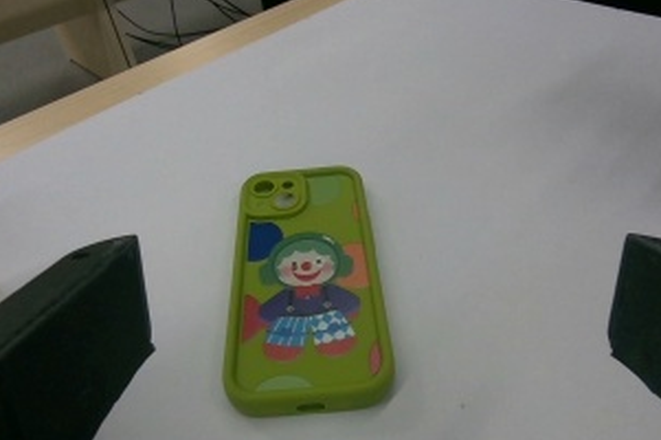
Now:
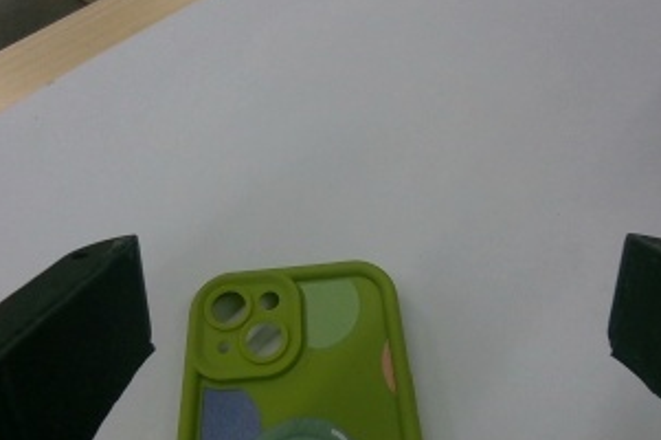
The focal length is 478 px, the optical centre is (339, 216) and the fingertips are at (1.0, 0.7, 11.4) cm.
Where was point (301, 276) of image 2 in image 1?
[307, 174]
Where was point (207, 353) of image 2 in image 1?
[252, 206]
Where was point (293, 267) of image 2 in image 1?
[302, 169]
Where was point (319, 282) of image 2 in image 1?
[317, 177]
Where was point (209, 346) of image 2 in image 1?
[253, 204]
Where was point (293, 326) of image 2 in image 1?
[301, 194]
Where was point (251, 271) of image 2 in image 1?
[276, 171]
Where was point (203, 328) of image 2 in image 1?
[249, 197]
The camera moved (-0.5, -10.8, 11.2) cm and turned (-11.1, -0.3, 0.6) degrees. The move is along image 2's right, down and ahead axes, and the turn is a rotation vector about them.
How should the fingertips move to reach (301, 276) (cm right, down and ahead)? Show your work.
In image 1: (307, 174)
Lens distortion: small
Without the rotation = (307, 174) rotated by (11.1, 0.3, -0.6) degrees = (307, 78)
Shift in y = 78 - 276 = -198 px
Pixels from centre = 78 - 216 = -138 px
Depth = (focal length · move down - pixels from centre · move ahead) / shift = (478 · (-10.8) - (-138) · 11.2) / (-198) = (-5162.4 - (-1545.6)) / (-198) = -3616.8 / (-198) = 18.3 cm
Right of the camera = (x - centre x) · depth / focal length = (301 - 339) · 18.3 / 478 = -1.5 cm
Down from the camera = (y - centre y) · depth / focal length = (276 - 216) · 18.3 / 478 = 2.3 cm
Offset = (right, down, depth) - fingertips = (-1.5, 2.3, 18.3) - (1.0, 0.7, 11.4) = (-2.5, 1.6, 6.9) cm
Would the fingertips close on that exact spot? no
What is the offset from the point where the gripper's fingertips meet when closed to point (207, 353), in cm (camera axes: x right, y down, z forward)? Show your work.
In image 1: (252, 206)
Lens distortion: small
Without the rotation = (252, 206) rotated by (11.1, 0.3, -0.6) degrees = (252, 113)
Shift in y = 113 - 353 = -240 px
Pixels from centre = 113 - 216 = -103 px
Depth = (focal length · move down - pixels from centre · move ahead) / shift = (478 · (-10.8) - (-103) · 11.2) / (-240) = (-5162.4 - (-1153.6)) / (-240) = -4008.8 / (-240) = 16.7 cm
Right of the camera = (x - centre x) · depth / focal length = (207 - 339) · 16.7 / 478 = -4.6 cm
Down from the camera = (y - centre y) · depth / focal length = (353 - 216) · 16.7 / 478 = 4.8 cm
Offset = (right, down, depth) - fingertips = (-4.6, 4.8, 16.7) - (1.0, 0.7, 11.4) = (-5.6, 4.1, 5.3) cm
Would the fingertips close on that exact spot? no
